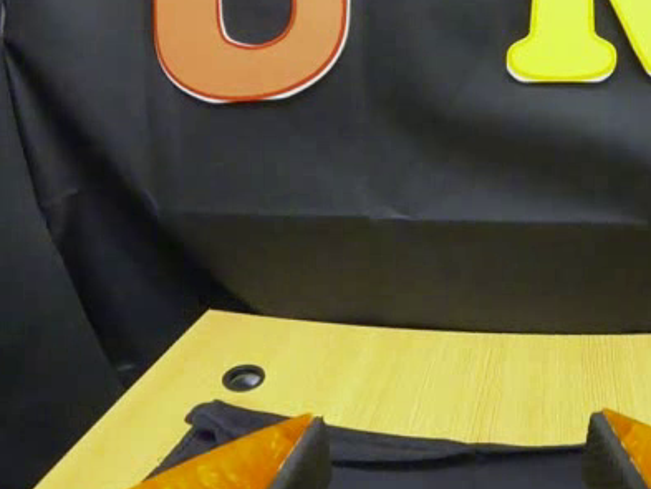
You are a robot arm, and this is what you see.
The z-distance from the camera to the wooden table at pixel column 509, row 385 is five hundred thirty-four millimetres.
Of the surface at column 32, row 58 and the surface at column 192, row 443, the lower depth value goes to the surface at column 192, row 443.
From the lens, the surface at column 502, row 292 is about six hundred seven millimetres away.
